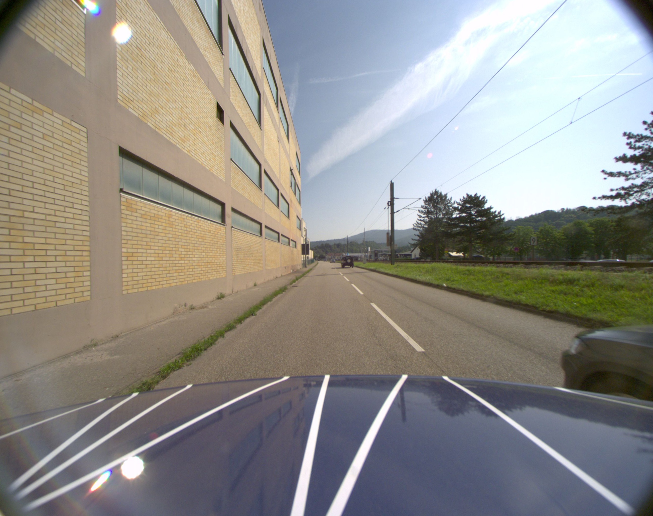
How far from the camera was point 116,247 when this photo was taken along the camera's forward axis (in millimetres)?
4470

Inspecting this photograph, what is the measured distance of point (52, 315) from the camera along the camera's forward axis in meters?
3.42

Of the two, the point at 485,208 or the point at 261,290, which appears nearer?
the point at 261,290

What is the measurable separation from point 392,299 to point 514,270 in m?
5.28

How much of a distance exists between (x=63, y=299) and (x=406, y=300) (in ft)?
28.4

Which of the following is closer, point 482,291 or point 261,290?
point 482,291

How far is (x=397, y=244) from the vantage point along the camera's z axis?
26065 mm

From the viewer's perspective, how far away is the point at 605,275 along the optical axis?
7.13 metres

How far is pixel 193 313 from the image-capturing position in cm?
680

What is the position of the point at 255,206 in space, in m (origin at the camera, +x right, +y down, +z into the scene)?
(-4.13, -3.11, 13.12)

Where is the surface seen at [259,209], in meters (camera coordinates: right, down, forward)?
(-4.14, -3.07, 13.81)

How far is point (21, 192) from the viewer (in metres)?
3.10

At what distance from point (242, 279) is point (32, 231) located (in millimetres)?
7879

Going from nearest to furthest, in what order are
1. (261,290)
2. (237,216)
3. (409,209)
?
1. (237,216)
2. (261,290)
3. (409,209)

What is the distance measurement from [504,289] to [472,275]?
2917mm

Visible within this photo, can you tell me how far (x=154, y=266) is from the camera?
5452 millimetres

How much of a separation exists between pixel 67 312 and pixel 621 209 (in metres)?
32.3

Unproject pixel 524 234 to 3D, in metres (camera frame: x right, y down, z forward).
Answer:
(51.78, -6.80, 60.23)

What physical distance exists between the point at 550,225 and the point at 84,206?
284 ft

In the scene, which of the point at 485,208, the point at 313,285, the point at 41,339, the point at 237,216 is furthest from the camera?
the point at 485,208

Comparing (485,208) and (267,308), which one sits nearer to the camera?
(267,308)

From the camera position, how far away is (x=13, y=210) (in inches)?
119

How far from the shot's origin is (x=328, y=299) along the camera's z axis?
9.50m
